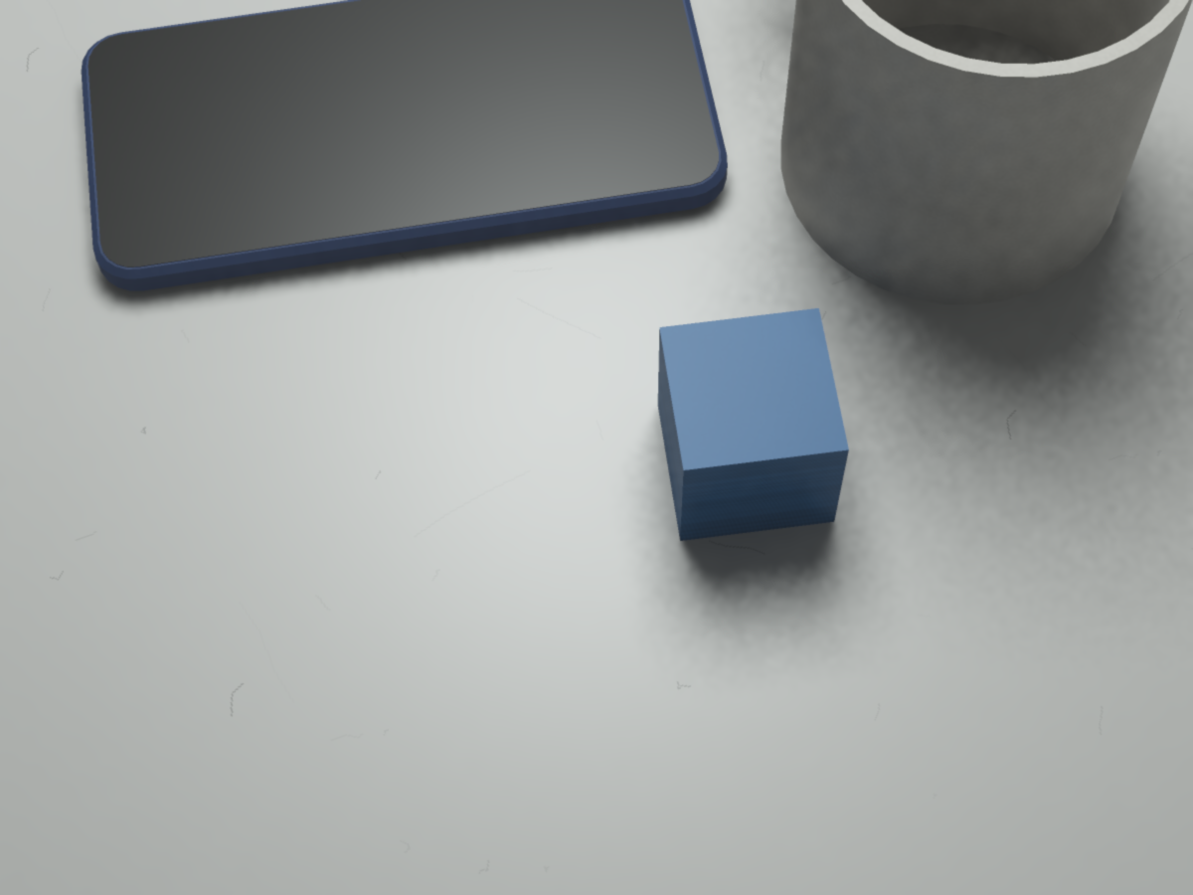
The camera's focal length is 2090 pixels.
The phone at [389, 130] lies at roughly 471 millimetres from the camera.
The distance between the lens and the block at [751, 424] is 408 millimetres.
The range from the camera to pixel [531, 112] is 473 millimetres.
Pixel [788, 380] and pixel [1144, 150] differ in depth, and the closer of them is pixel [788, 380].
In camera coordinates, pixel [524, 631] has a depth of 423 millimetres.
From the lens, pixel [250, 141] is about 470 millimetres away.
